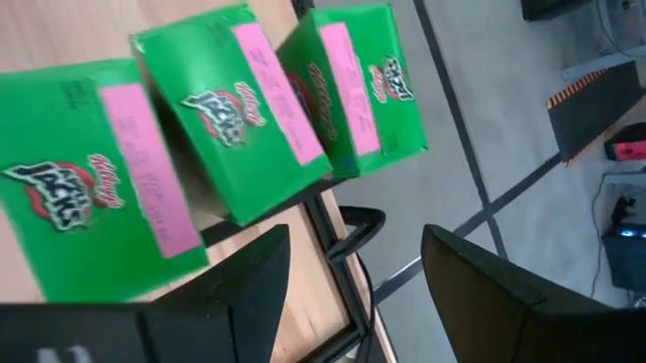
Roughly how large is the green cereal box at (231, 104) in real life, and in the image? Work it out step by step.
Actual span ~ 6.8 cm
Edge pixels: (186, 19), (283, 200)
Span in the image = sqrt((283 - 186)**2 + (200 - 19)**2) = 205 px
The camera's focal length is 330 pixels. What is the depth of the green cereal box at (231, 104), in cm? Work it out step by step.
Depth = focal length * actual span / span in the image = 330 * 6.8 / 205 = 10.9 cm
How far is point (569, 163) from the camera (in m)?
2.31
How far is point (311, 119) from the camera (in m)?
0.16
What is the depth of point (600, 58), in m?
2.19
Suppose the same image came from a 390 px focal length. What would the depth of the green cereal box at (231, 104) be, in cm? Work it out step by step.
Depth = focal length * actual span / span in the image = 390 * 6.8 / 205 = 12.9 cm
